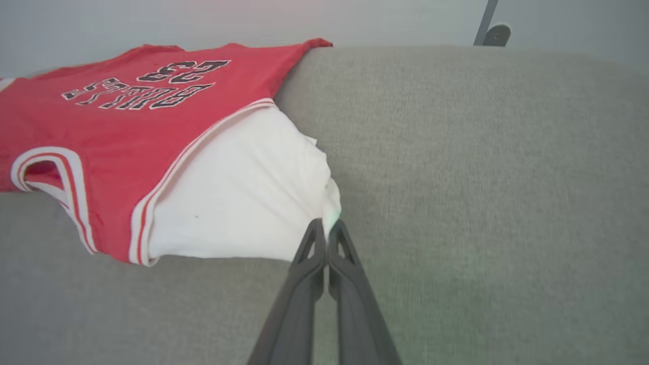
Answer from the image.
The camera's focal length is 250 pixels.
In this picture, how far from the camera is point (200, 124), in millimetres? 238 millimetres
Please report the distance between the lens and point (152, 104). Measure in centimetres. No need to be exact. 28 centimetres
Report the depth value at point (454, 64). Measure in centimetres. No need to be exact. 28 centimetres
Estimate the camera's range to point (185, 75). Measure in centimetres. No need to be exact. 32 centimetres
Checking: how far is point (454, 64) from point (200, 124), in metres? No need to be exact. 0.28 metres
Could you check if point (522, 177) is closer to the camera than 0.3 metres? yes
